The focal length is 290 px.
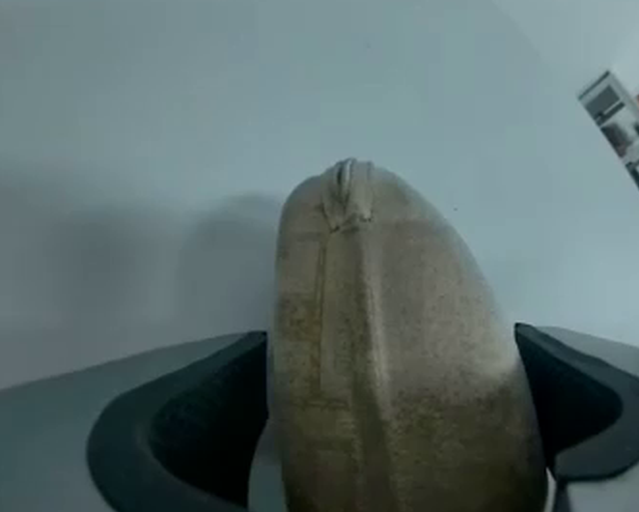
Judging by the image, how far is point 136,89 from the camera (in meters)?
0.167

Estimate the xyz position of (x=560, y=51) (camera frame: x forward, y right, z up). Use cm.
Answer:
(85.6, 113.1, 95.7)

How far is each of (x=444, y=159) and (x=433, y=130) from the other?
0.107ft

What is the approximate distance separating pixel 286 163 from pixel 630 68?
2.493 metres

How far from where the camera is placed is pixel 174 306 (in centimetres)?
14.0

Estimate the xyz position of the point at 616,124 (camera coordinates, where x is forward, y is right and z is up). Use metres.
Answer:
(1.480, 2.486, 1.010)

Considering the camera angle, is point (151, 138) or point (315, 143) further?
point (315, 143)

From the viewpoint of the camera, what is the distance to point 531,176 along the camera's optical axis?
0.811 feet

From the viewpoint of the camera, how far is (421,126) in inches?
8.92

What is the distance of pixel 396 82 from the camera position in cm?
23.9

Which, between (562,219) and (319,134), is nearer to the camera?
(319,134)

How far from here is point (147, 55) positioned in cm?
17.8

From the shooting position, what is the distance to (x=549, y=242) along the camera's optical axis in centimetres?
22.0

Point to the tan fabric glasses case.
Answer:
(371, 271)

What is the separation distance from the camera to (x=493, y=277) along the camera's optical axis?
0.627 feet

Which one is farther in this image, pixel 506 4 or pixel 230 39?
pixel 506 4

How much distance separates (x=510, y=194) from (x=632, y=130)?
106.56 inches

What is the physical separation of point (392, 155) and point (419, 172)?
25 mm
